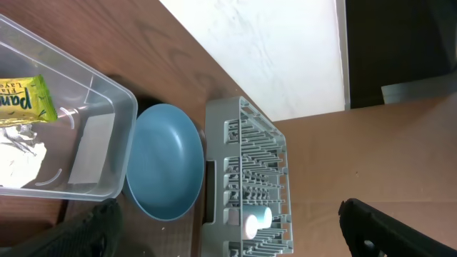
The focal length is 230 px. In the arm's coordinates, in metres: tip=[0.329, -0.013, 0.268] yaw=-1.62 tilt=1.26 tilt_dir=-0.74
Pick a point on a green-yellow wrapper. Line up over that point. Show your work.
Green-yellow wrapper: pixel (26, 102)
Where the gripper would land: left of the image
Error right in the image ≈ 0.003 m
Error up in the image ≈ 0.102 m
Image right, in the arm's axes = (cos(yaw), sin(yaw)) = (cos(-1.62), sin(-1.62)) = (-0.049, -0.999)
Image up, in the arm's axes = (-sin(yaw), cos(yaw)) = (0.999, -0.049)
Move = error right · image right + error up · image up = 0.003 · (-0.049, -0.999) + 0.102 · (0.999, -0.049) = (0.102, -0.008) m
New position = tip + move = (0.329, -0.013) + (0.102, -0.008) = (0.431, -0.021) m
Length of the move = √(0.102² + (-0.008)²) = 0.102 m
Lined up before the move (within 0.02 m)? 0.102 ≥ 0.02, so no
